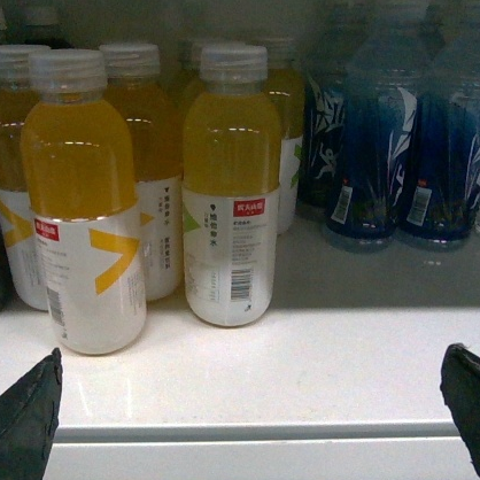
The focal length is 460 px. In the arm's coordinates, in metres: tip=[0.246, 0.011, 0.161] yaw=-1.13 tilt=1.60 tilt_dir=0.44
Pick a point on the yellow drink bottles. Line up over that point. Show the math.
Yellow drink bottles: at (79, 206)
Spot straight below the gripper: below the picture
Gap right in the picture ≈ -0.081 m
Gap up in the picture ≈ 0.161 m
Picture right, in the arm's axes = (cos(yaw), sin(yaw)) = (cos(-1.13), sin(-1.13)) = (0.427, -0.904)
Picture up, in the arm's axes = (-sin(yaw), cos(yaw)) = (0.904, 0.427)
Move = gap right · picture right + gap up · picture up = -0.081 · (0.427, -0.904) + 0.161 · (0.904, 0.427) = (0.111, 0.142) m
Goal = tip + move = (0.246, 0.011) + (0.111, 0.142) = (0.357, 0.153) m
Distance to move = √(0.111² + 0.142²) = 0.180 m
Lined up already (within 0.02 m)? 0.180 ≥ 0.02, so no
